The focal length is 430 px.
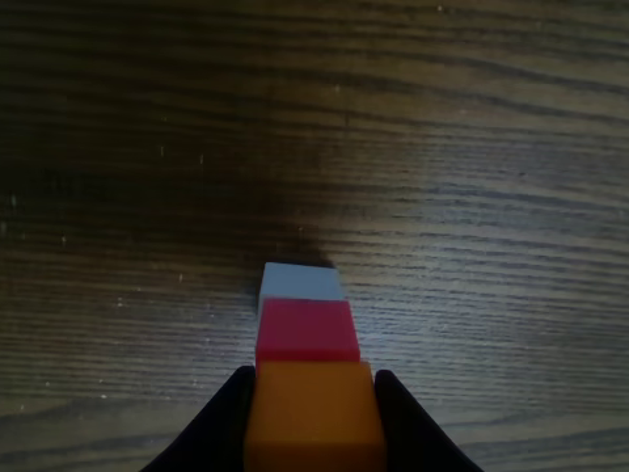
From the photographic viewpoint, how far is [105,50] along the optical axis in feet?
0.426

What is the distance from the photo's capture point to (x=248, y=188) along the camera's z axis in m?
0.143

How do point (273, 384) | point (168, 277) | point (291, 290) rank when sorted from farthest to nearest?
1. point (168, 277)
2. point (291, 290)
3. point (273, 384)

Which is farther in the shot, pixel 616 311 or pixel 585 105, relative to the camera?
pixel 616 311

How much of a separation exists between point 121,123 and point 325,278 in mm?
83

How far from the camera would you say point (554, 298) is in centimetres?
16.1

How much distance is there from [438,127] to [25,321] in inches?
6.36

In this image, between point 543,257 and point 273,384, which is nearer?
point 273,384

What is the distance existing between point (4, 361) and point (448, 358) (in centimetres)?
16.9

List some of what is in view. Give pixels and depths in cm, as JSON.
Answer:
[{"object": "small orange cube", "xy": [312, 422], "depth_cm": 8.0}, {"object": "pale grey cube", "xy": [298, 281], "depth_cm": 13.8}]

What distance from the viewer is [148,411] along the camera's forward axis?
166 mm

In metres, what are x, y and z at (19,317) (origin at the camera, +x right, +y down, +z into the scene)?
(-0.108, 0.030, 0.152)

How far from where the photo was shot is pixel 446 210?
0.489 ft

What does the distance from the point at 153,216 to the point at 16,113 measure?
0.174 ft

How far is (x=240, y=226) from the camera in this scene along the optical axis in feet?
0.482

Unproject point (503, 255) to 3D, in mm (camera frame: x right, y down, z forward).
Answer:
(69, 7, 155)

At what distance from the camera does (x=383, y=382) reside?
0.089m

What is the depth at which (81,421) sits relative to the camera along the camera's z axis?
0.544ft
